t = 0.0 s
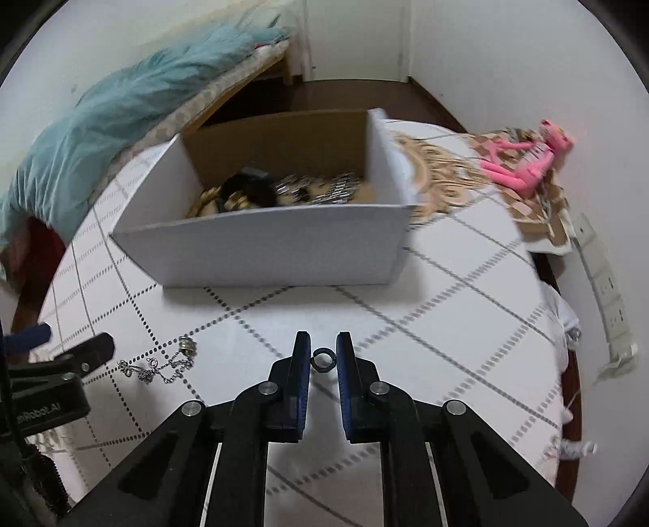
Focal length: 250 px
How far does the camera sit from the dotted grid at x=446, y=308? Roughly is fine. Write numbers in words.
fifteen centimetres

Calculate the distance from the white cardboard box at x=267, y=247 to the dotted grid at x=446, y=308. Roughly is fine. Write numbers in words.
twelve centimetres

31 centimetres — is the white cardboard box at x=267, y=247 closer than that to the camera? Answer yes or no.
yes

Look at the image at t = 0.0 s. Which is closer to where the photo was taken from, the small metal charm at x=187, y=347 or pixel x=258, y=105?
the small metal charm at x=187, y=347

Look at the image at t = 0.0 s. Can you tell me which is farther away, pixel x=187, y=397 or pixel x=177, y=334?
pixel x=177, y=334

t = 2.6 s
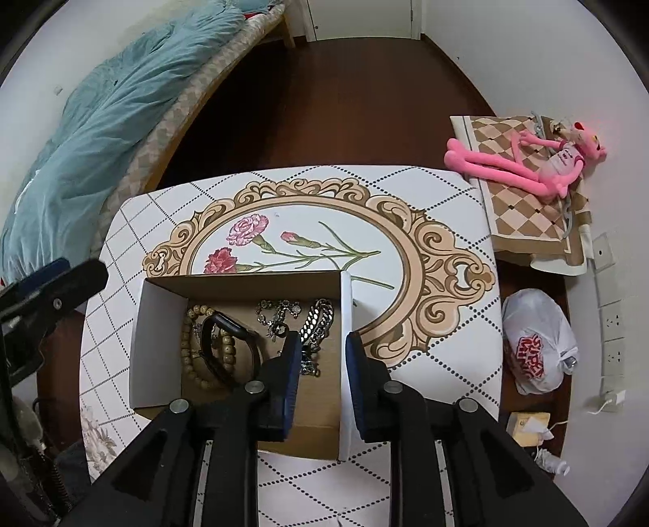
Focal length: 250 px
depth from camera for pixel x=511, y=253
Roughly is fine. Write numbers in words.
forty-five centimetres

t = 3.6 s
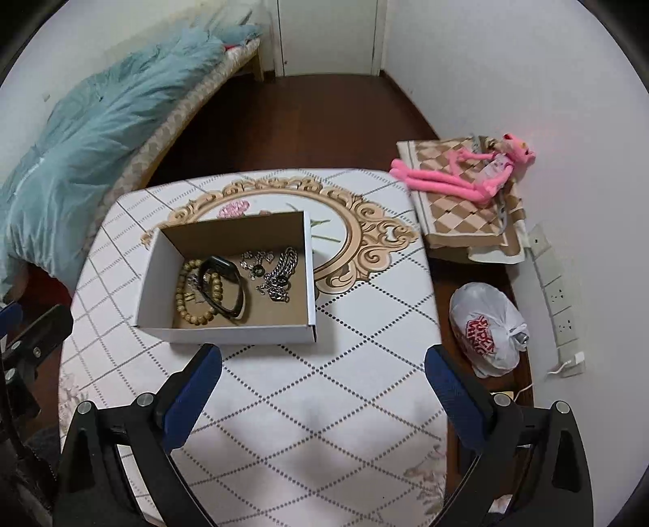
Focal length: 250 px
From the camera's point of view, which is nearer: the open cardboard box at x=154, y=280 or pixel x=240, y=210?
the open cardboard box at x=154, y=280

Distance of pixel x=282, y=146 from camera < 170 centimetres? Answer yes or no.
yes

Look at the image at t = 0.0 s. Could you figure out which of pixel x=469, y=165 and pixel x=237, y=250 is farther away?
pixel x=469, y=165

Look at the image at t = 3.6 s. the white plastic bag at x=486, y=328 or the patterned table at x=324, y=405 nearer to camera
the patterned table

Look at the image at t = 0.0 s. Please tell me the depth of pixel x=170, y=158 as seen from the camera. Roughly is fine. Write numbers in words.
seventeen centimetres

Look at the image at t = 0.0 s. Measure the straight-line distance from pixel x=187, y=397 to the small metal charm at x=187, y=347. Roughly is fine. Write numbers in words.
three centimetres

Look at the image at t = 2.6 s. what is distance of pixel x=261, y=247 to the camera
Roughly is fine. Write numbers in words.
twenty-five centimetres

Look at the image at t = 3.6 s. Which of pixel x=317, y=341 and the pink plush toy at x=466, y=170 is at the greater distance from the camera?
the pink plush toy at x=466, y=170

